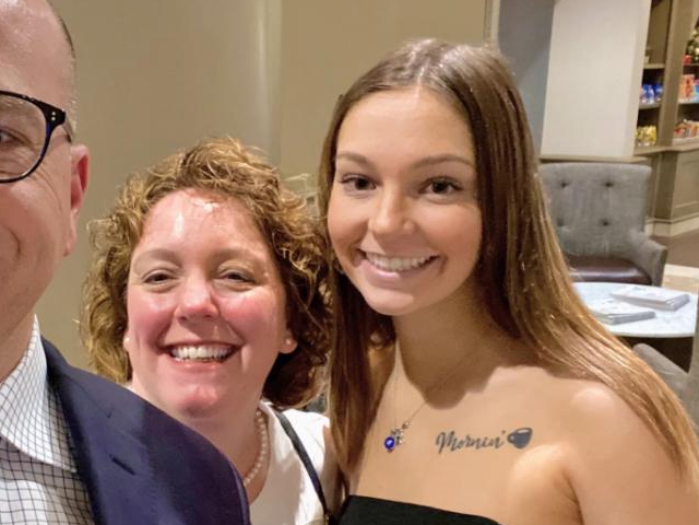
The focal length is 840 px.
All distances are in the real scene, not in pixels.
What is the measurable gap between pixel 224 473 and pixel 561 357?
0.55 m

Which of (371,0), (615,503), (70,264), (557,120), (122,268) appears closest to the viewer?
(615,503)

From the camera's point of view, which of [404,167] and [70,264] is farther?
[70,264]

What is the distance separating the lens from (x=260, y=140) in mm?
2078

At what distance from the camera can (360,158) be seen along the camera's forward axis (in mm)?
1201

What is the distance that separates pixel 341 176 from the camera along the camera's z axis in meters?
1.25

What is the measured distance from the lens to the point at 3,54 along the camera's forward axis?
2.17 ft

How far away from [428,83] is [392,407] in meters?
0.52

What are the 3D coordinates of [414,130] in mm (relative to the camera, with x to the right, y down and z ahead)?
(83, -174, 1169)

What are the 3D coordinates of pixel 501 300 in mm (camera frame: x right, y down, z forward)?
(219, 57, 1281)

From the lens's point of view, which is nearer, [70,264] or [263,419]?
[263,419]

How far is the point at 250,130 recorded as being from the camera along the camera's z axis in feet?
6.61

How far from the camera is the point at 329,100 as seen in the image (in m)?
3.51

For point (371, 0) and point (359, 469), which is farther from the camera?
point (371, 0)

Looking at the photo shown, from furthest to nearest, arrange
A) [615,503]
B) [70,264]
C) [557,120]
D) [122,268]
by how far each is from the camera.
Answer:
[557,120], [70,264], [122,268], [615,503]

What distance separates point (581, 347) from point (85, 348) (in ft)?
2.74

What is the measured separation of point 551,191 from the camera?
5.64m

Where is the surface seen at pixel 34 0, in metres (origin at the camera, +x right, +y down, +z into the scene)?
(-0.27, -0.22, 0.71)

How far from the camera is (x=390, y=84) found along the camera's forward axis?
3.96 ft

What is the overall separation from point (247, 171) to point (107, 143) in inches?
23.3

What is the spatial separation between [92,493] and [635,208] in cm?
521

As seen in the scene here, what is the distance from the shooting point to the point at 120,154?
177cm

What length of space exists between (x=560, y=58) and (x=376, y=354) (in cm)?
728
